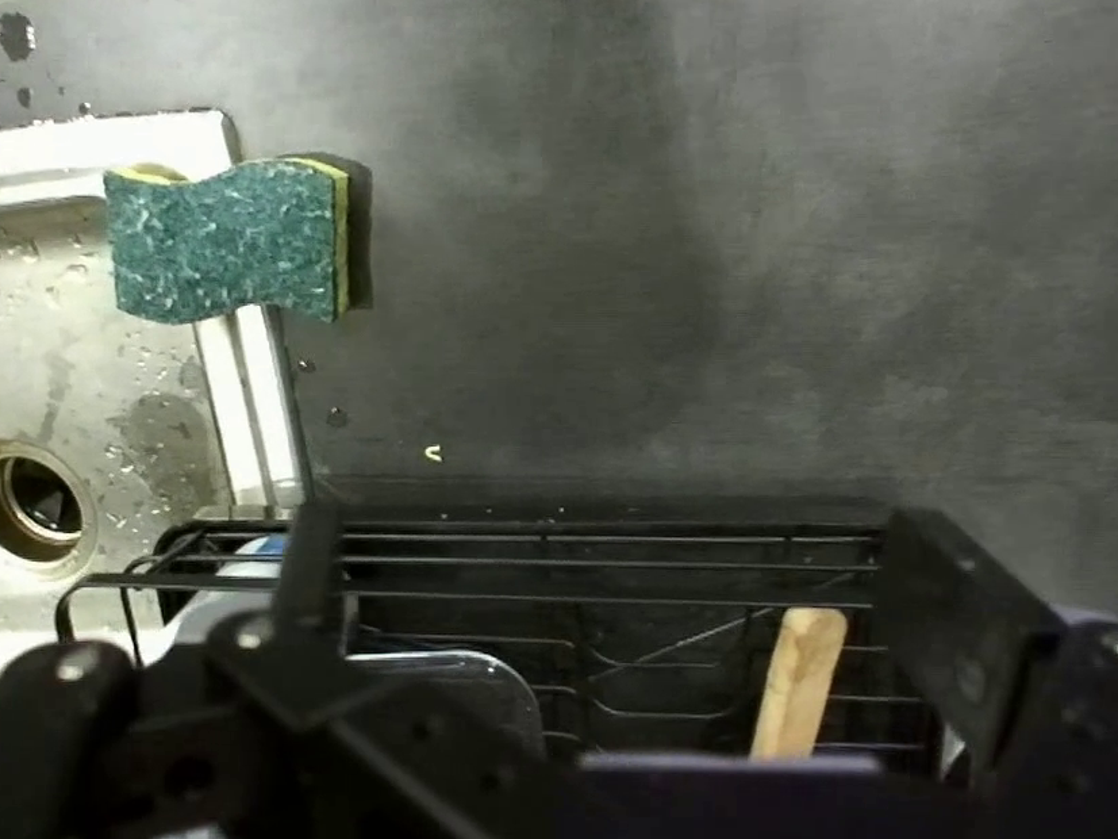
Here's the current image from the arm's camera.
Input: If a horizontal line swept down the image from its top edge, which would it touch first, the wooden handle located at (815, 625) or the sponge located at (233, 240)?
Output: the sponge
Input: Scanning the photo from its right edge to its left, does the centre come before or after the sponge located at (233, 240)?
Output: before
